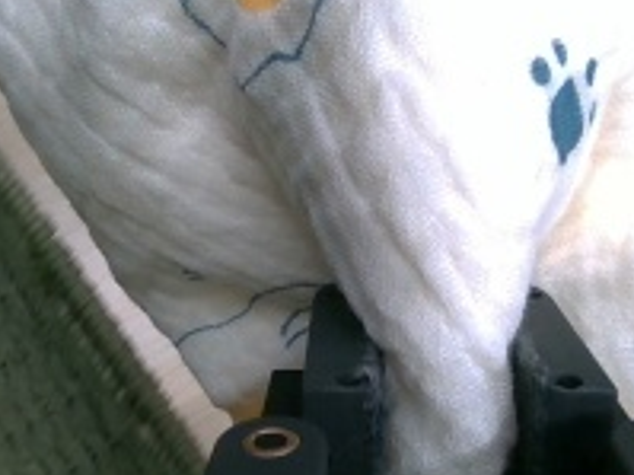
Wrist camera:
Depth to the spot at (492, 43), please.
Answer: approximately 8.0 cm
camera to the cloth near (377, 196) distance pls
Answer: approximately 8.0 cm
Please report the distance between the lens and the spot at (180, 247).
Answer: approximately 10.0 cm
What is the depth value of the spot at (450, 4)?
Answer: approximately 7.7 cm
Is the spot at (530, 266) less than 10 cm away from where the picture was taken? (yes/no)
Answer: yes
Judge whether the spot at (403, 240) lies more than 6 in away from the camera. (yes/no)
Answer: no
